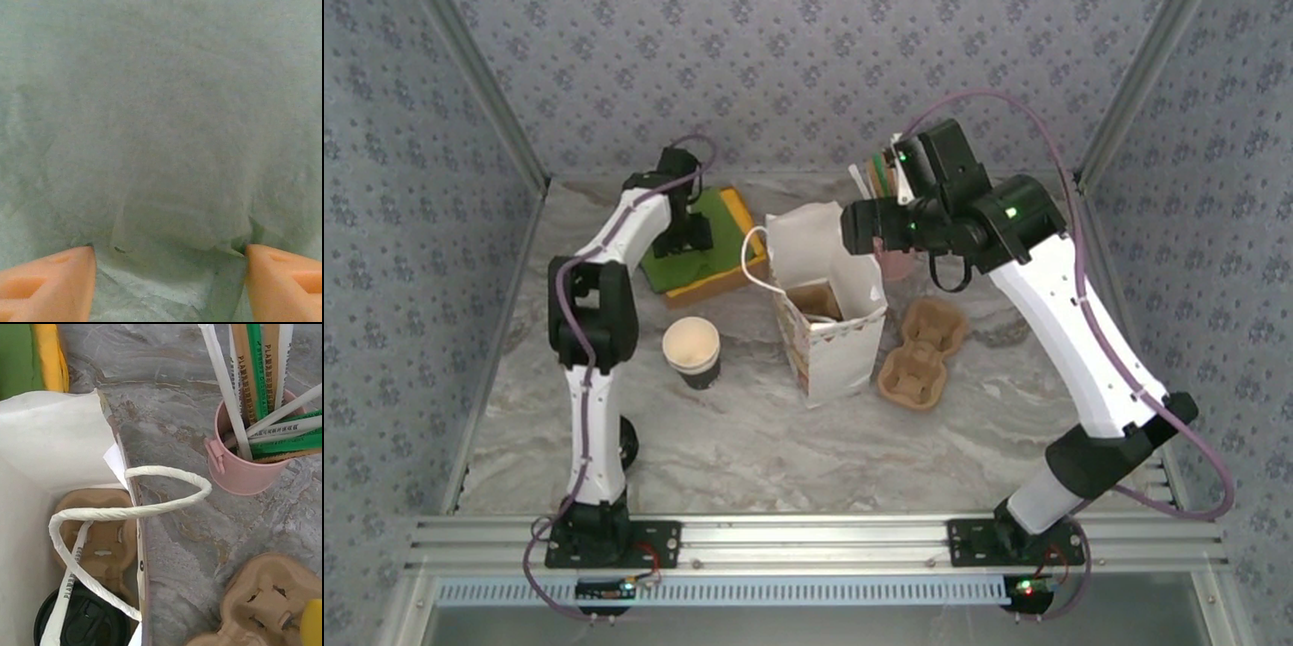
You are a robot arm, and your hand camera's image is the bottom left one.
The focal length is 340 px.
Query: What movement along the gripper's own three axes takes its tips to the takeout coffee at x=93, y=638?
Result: 0.035m to the left; 0.170m down; 0.143m forward
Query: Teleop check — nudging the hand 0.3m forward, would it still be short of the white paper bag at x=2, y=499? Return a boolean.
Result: false
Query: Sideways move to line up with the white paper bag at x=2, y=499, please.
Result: 0.121m to the left
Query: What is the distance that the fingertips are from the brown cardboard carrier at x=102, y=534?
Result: around 0.353m
